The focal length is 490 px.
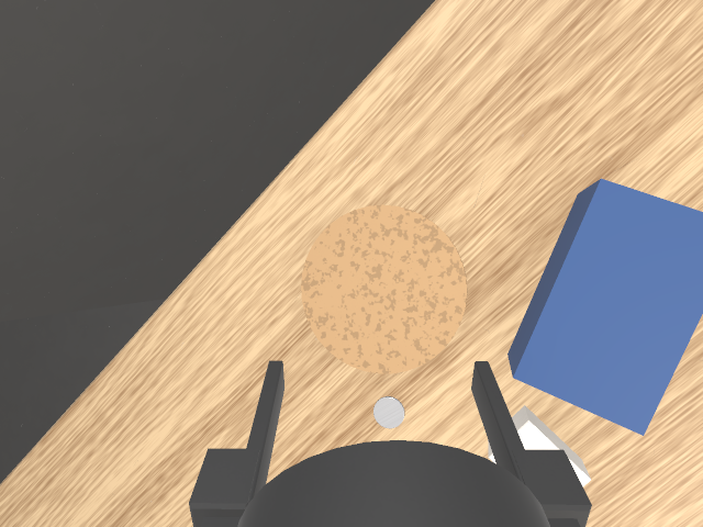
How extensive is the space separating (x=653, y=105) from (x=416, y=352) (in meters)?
0.174

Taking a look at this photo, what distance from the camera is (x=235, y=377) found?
307mm

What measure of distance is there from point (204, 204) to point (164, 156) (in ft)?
0.571

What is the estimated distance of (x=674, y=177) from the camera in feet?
0.790

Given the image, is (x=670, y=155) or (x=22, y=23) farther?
(x=22, y=23)

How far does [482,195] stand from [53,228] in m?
0.517

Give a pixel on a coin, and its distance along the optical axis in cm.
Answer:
(389, 412), 27.9 cm

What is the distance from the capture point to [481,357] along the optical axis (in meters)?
0.267

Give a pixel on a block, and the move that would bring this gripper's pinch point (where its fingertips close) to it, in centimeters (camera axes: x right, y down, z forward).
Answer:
(614, 304), offset (9.8, -2.6, 1.2)

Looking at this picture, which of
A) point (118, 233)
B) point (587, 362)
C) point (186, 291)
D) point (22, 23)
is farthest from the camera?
point (118, 233)

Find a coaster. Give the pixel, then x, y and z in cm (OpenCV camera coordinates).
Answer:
[383,289], at (1.8, 1.5, 27.6)

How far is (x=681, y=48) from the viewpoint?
0.239m

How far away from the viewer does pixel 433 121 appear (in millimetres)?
271

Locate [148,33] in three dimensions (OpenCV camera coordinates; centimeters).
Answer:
(-19.0, -21.5, 45.7)

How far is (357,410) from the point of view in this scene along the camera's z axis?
11.26 inches

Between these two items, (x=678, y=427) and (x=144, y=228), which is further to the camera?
(x=144, y=228)

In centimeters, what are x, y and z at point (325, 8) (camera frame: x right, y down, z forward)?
(-3.3, -32.4, 61.9)

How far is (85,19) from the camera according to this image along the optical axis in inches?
15.79

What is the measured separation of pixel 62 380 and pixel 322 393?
1.188 meters

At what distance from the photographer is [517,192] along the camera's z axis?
26.0 cm
